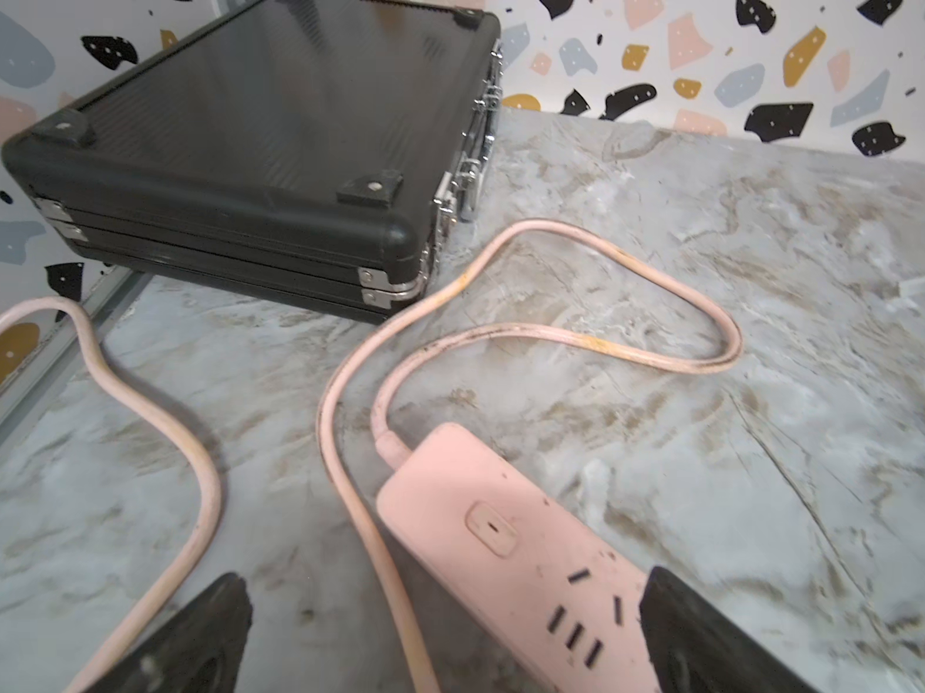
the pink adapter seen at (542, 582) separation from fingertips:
4.5 cm
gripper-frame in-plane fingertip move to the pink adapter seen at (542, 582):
right 3.1 cm / down 2.6 cm
